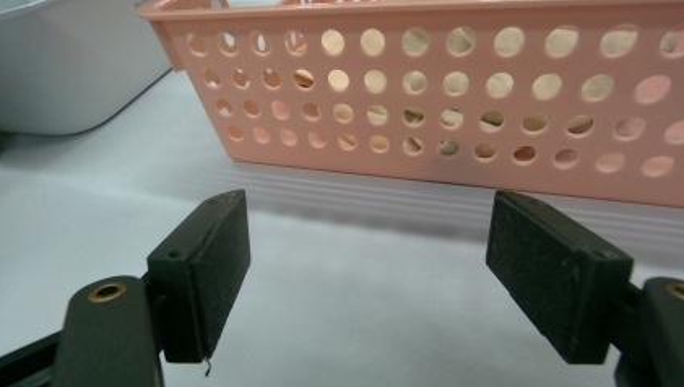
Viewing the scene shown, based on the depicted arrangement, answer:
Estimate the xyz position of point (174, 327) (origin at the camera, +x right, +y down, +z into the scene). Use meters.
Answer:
(-0.031, 0.025, 0.065)

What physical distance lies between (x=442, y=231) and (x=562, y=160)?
0.055 metres

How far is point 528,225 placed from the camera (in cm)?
8.1

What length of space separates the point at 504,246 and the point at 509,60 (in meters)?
0.065

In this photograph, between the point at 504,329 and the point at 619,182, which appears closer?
the point at 504,329

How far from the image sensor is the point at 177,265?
0.206ft

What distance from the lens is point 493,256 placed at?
95 mm

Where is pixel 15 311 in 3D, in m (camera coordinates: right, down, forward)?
(-0.135, 0.049, 0.144)

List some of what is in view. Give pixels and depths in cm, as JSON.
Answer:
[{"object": "pink basket", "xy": [450, 88], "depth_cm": 13.2}]

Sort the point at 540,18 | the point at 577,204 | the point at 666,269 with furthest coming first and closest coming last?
the point at 577,204
the point at 666,269
the point at 540,18

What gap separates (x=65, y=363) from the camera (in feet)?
0.153

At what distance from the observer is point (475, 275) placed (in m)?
0.132

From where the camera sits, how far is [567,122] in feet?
0.415

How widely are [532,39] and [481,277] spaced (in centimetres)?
8.2

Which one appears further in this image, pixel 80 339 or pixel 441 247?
pixel 441 247

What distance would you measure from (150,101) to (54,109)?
0.060 m

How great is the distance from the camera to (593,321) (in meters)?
0.065

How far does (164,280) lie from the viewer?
0.209 feet
